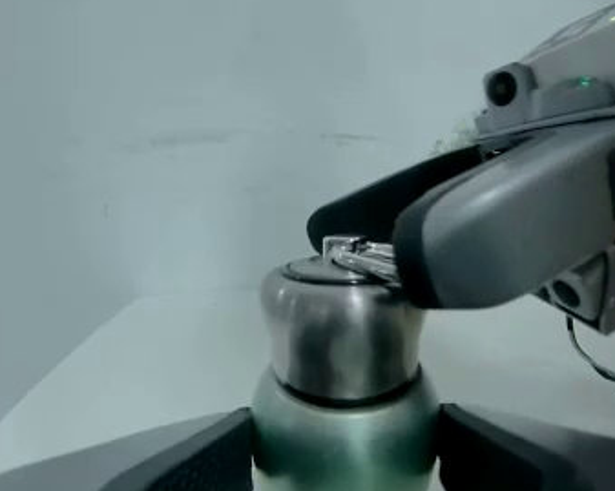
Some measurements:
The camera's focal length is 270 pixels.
**Question:** Need depth of pixel 555,415 from the camera. In centimetres, please. Round it. Say it as you would aloud.
**Answer:** Seventeen centimetres

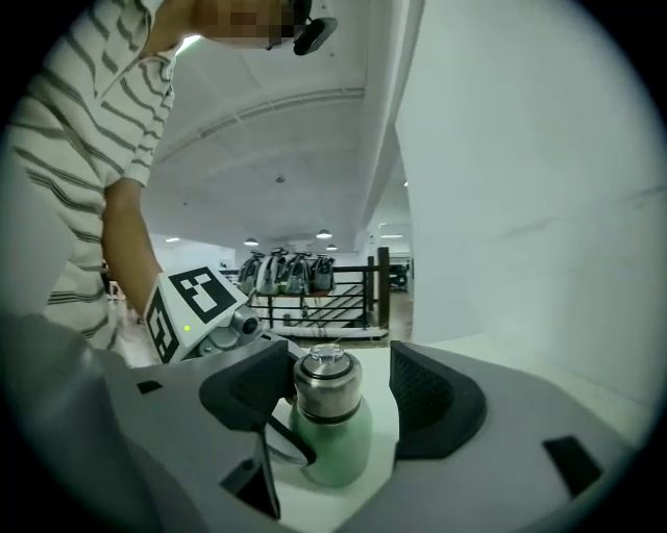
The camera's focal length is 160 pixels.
**Question:** Need depth of the lid located at 325,384 from the camera. In centimetres, please. Round it. Say it as you would aloud.
**Answer:** Nine centimetres

